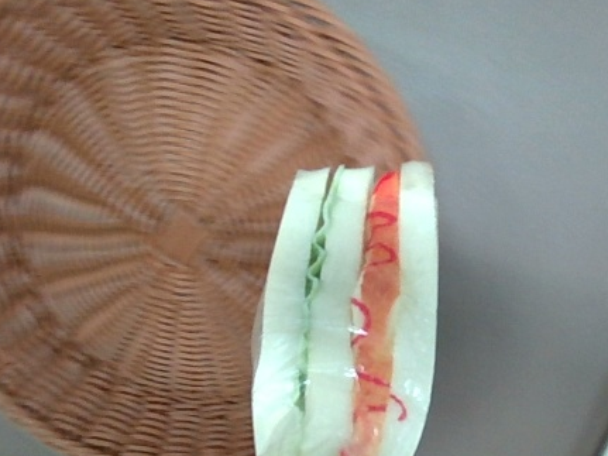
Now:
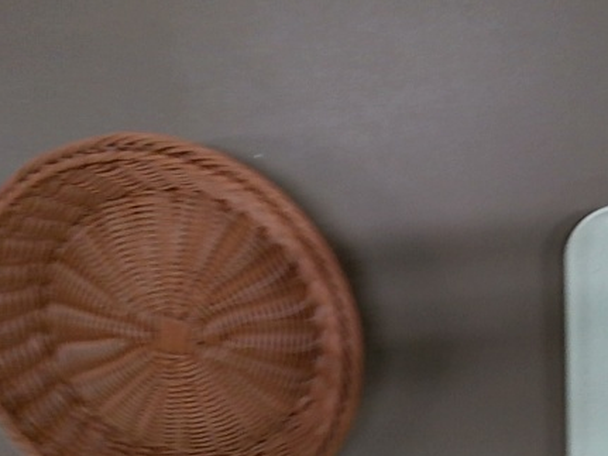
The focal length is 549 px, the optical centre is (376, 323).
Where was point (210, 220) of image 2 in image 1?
[293, 121]
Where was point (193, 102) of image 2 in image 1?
out of view
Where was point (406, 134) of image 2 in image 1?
[561, 130]
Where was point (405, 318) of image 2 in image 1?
[459, 332]
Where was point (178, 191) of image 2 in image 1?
[269, 68]
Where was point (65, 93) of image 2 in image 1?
out of view
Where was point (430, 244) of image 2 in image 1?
[526, 264]
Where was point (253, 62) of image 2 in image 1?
out of view
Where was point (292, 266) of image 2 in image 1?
hidden
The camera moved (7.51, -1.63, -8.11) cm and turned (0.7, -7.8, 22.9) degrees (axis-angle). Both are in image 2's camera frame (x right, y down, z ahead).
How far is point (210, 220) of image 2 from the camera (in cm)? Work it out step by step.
Same point in image 1: (293, 121)
Lens distortion: small
Without the rotation = (293, 121) rotated by (-0.7, 7.8, -22.9) degrees = (298, 165)
Shift in x = 298 − 210 = 88 px
Pixels from centre = 298 − 376 = -78 px
Depth = (focal length × move right − pixels from centre × move ahead) / shift = (549 × 7.51 − (-78) × (-8.11)) / 88 = (4122.99 − 632.58) / 88 = 3490.41 / 88 = 39.7 cm
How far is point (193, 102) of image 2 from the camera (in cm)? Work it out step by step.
Same point in image 1: out of view, so can't triangulate
Depth ≈ 38.4 cm
